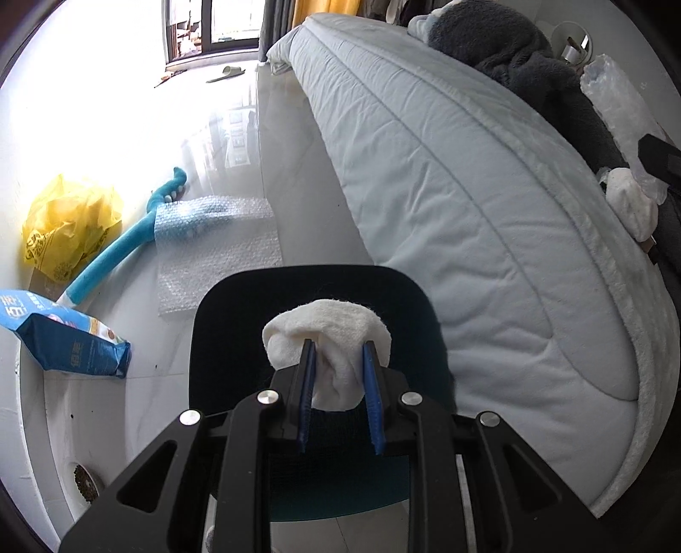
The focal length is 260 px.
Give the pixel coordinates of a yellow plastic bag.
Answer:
(68, 221)

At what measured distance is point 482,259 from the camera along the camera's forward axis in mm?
184

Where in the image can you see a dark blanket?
[510, 46]

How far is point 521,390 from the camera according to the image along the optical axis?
14.2 centimetres

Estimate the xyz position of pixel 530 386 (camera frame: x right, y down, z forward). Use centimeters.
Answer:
(13.3, 7.2, 13.5)

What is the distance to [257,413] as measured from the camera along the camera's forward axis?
0.070 m

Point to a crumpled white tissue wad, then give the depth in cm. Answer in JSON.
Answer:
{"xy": [327, 335], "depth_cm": 12.7}

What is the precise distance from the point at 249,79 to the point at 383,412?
1.596 metres

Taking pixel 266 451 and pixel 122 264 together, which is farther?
pixel 122 264

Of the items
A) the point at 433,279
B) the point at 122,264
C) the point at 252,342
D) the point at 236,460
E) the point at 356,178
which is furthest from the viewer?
the point at 122,264

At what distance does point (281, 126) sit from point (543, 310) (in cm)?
98.3

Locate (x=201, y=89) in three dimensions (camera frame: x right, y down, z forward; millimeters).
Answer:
(-735, -1035, 972)

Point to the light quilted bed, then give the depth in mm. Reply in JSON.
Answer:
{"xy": [468, 191], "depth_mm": 195}

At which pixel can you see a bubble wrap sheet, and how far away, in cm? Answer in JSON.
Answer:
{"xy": [217, 251], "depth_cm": 54.6}

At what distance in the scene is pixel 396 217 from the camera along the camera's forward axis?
0.296 meters

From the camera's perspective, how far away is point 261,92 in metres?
0.978

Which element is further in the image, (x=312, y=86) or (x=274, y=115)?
(x=274, y=115)

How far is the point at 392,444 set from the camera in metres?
0.065

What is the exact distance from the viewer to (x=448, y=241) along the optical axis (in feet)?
0.711

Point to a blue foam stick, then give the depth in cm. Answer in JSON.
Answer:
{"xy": [124, 246], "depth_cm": 45.9}

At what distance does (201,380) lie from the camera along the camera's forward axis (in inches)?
7.14

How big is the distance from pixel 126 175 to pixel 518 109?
1.043 metres

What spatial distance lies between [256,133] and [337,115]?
1.787 feet
